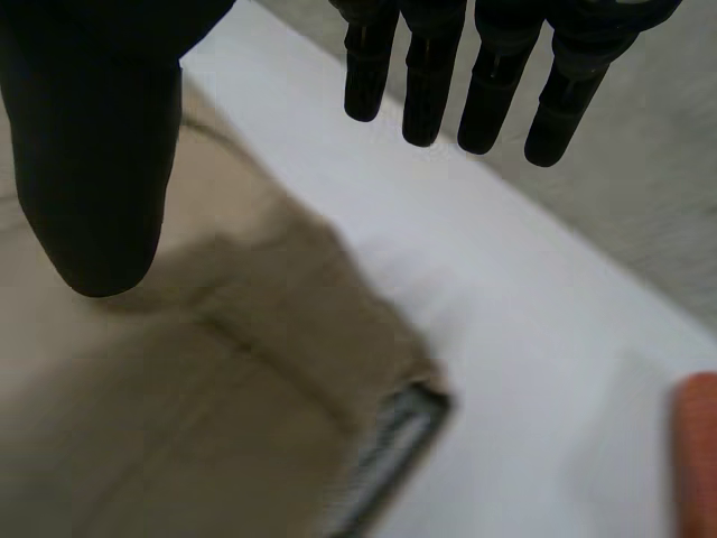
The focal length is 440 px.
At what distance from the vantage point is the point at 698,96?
43.9 centimetres

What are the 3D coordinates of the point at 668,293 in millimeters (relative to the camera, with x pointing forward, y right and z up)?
(508, 364, -32)

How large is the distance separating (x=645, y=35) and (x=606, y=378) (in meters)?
0.361

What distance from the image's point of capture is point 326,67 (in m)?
0.586

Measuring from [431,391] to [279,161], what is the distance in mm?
203

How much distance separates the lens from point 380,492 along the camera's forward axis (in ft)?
0.588

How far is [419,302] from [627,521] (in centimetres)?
15.8

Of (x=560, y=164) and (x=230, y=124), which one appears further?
(x=560, y=164)

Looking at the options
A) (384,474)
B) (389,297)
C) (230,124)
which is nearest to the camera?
(384,474)

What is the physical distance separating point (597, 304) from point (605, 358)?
0.088 m

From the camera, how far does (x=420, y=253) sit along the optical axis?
0.328m

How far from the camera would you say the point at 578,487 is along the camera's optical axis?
0.227 meters

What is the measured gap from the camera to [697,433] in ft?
0.860

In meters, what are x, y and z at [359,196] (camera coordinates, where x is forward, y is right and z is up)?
(0.351, 0.004, 0.055)

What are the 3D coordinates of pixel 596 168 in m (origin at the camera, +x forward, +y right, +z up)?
(0.508, 0.280, 0.112)

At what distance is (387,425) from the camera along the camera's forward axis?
0.204 metres

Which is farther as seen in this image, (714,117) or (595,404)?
(714,117)

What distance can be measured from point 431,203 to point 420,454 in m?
0.255

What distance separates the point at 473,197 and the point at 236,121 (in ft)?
0.826

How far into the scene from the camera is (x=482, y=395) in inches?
9.66

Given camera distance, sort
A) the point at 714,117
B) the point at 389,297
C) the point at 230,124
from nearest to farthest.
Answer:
1. the point at 389,297
2. the point at 230,124
3. the point at 714,117

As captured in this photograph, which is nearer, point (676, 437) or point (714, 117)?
point (676, 437)

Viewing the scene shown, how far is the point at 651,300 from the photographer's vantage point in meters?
0.489
